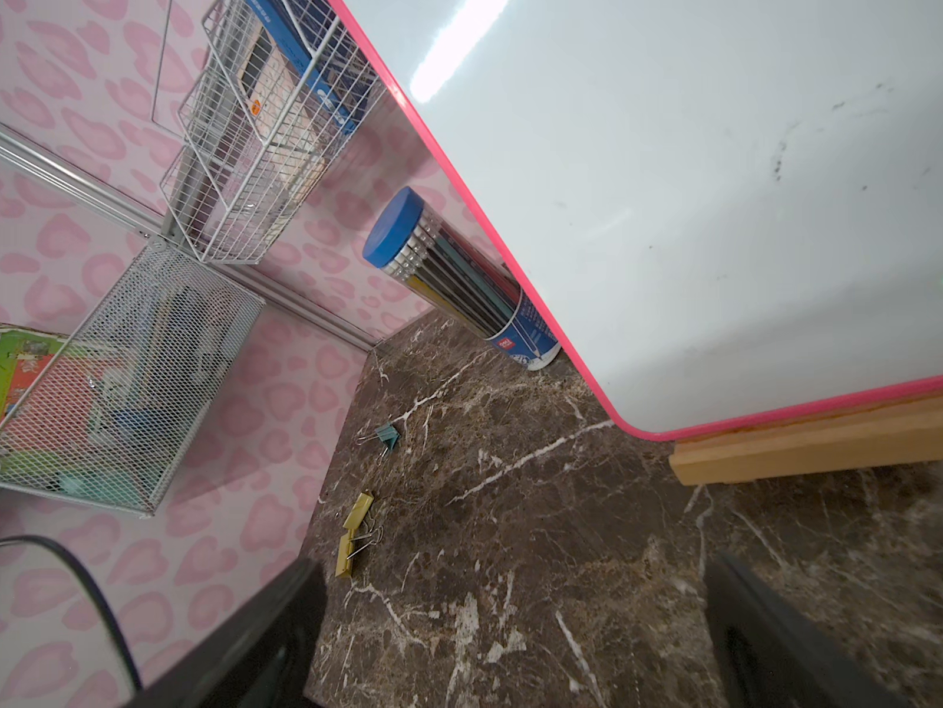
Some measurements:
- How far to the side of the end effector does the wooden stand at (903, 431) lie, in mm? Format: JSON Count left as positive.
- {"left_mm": -156}
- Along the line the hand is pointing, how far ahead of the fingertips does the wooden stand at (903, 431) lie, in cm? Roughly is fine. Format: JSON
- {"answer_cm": 7}
